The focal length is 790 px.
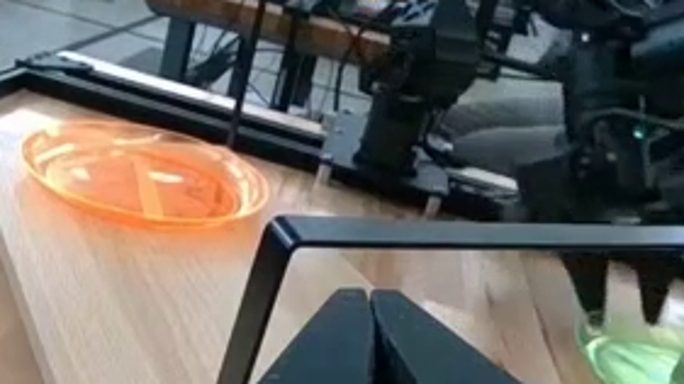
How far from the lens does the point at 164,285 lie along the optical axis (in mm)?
401

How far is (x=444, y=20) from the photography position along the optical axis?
27.56 inches

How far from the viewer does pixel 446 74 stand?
714 mm

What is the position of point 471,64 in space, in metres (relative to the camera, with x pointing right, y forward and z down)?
(0.115, 0.714, -0.115)

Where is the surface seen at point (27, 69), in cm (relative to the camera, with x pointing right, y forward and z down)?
(-31.0, 76.2, -12.1)

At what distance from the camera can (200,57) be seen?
2078mm

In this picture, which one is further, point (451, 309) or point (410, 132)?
point (410, 132)

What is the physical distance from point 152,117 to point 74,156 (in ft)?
0.870

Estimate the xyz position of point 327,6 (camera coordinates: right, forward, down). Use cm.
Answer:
(-3.5, 176.3, -41.7)

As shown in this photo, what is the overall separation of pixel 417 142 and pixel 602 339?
256 mm

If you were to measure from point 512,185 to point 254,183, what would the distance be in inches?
13.92

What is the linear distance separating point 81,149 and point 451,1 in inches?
14.19

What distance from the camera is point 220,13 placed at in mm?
1677

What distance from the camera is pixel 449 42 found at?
27.54 inches

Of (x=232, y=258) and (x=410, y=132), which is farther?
(x=410, y=132)

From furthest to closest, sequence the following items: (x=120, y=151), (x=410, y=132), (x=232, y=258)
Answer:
(x=410, y=132) → (x=120, y=151) → (x=232, y=258)

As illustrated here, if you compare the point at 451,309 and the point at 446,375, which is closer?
the point at 446,375

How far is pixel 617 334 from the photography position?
59.4cm

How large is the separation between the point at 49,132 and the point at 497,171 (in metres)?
0.496

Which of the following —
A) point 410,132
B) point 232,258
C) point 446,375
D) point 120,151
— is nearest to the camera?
point 446,375

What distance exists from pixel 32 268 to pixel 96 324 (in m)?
0.055

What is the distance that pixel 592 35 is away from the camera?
589mm

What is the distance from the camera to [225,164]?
1.791 ft
